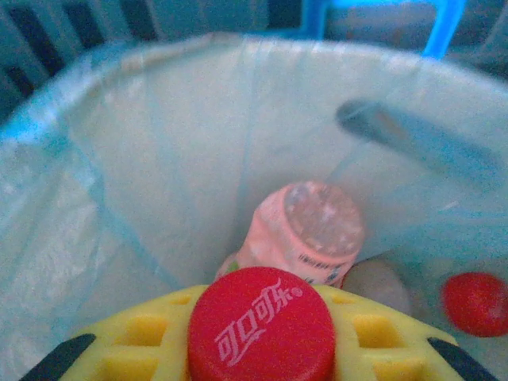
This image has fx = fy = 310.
With fake shallow focus locked on the nearest part of the scene, which of the red cap located at x=262, y=325 or the pink bottle located at x=305, y=232 would look softer?
(a) the pink bottle
(b) the red cap
-> (a) the pink bottle
Sorting objects by depth in ascending order, with depth measured from the camera, which comes first, the red cap located at x=262, y=325 or the pink bottle located at x=305, y=232?
(a) the pink bottle
(b) the red cap
-> (b) the red cap
